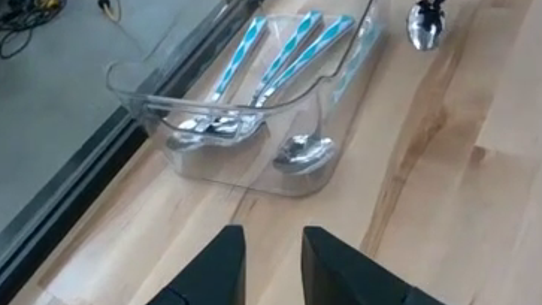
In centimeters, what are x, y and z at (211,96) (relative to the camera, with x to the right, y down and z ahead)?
(-5.9, -5.5, 47.1)

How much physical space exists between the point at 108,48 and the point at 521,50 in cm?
212.8

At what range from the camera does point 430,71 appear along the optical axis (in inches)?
17.19

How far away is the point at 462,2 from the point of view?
490 millimetres

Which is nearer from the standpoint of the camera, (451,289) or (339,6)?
(451,289)

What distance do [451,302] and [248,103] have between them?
0.239 meters

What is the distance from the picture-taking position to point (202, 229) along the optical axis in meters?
0.375

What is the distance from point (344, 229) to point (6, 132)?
2046mm

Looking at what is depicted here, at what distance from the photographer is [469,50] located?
443 millimetres

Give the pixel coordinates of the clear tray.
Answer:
(194, 145)

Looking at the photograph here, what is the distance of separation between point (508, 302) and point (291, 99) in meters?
0.238

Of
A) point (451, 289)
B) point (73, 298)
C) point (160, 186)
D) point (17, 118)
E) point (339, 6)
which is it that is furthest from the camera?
point (17, 118)

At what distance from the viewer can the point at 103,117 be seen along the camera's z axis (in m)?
1.926

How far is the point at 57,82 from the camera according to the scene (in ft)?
7.135

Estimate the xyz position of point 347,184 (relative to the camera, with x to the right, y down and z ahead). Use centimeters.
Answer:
(5.7, 2.5, 37.5)

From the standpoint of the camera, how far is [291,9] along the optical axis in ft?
1.783

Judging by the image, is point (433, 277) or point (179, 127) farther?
point (179, 127)

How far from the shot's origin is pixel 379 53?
1.533ft
